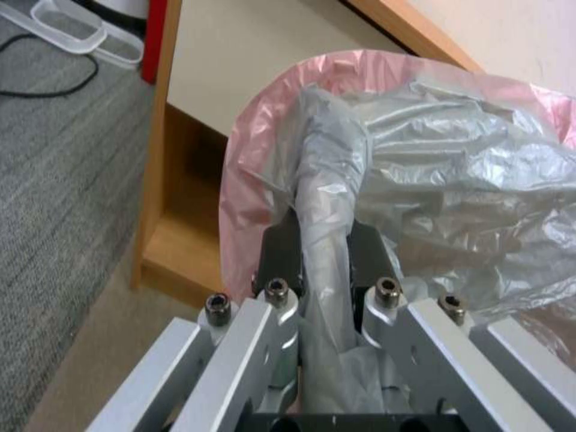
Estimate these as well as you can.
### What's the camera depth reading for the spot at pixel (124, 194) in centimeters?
57.5

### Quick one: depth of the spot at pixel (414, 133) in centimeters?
16.5

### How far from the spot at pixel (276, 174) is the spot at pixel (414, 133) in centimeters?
8.2

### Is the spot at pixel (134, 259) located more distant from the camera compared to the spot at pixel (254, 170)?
yes

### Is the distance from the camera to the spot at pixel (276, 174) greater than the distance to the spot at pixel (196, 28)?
no

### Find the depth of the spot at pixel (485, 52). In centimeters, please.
60.1

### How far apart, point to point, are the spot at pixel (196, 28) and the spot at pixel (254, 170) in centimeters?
18.4

